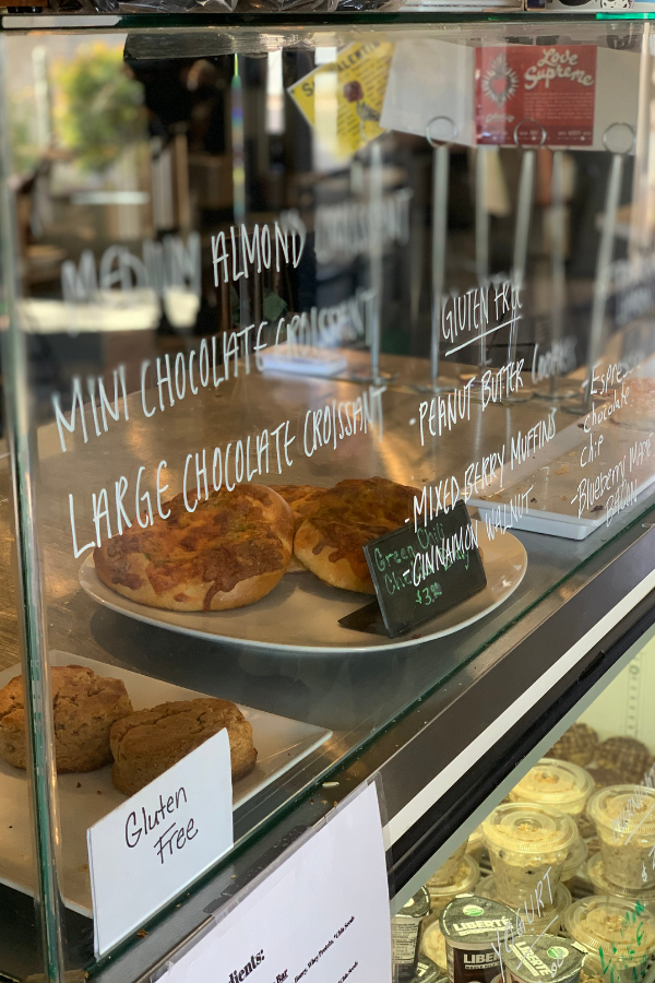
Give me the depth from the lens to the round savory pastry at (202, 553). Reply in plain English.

Looks like 101.5 centimeters.

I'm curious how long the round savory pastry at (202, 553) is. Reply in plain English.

It's about 12.1 centimeters long.

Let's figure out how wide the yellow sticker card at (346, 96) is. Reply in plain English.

Something like 8.8 centimeters.

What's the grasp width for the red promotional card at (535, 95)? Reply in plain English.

It's about 10.7 centimeters across.

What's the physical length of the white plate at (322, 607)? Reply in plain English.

Around 27.7 centimeters long.

